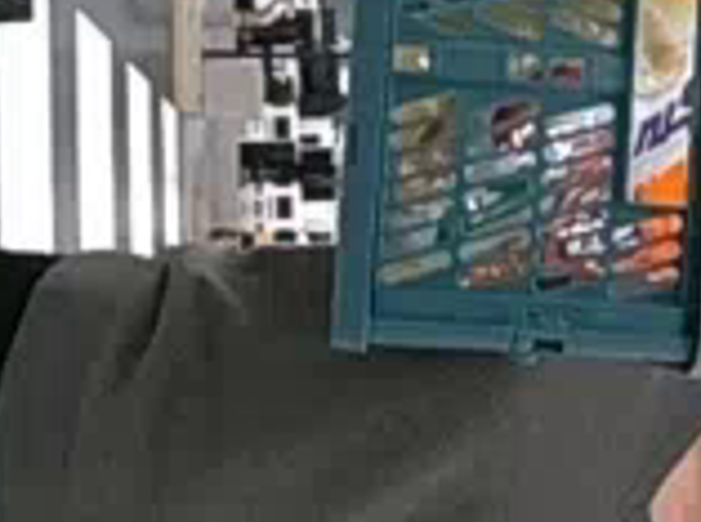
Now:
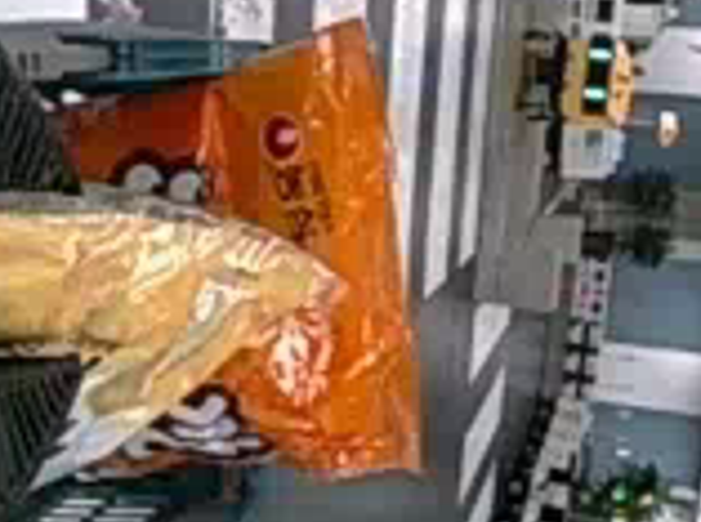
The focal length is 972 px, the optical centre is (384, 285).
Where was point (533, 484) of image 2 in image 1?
out of view
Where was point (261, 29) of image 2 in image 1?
out of view
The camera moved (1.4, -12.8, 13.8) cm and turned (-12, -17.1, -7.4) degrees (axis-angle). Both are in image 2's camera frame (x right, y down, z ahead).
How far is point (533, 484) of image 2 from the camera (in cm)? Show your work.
Same point in image 1: out of view, so can't triangulate
Depth ≈ 978.9 cm
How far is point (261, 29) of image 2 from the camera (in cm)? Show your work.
Same point in image 1: out of view, so can't triangulate
Depth ≈ 259.9 cm
